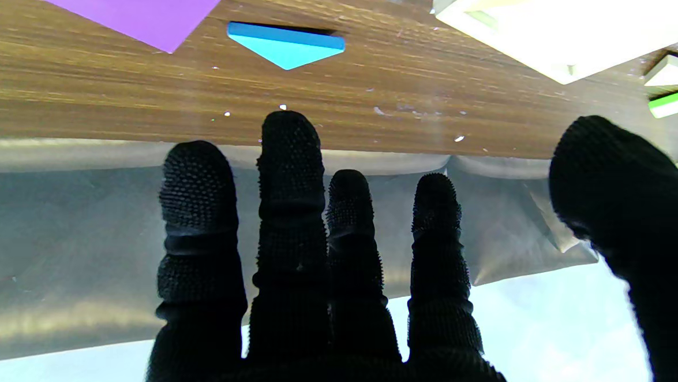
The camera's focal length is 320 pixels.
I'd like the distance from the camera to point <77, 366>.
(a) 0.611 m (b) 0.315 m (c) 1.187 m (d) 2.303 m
(b) 0.315 m
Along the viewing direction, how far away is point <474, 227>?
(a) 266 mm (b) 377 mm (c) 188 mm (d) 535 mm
(d) 535 mm
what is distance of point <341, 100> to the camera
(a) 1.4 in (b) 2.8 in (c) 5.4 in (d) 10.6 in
(d) 10.6 in
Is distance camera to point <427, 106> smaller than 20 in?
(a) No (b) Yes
(b) Yes
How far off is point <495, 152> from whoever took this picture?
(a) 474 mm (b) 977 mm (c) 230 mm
(a) 474 mm
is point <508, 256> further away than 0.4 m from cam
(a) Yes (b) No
(a) Yes
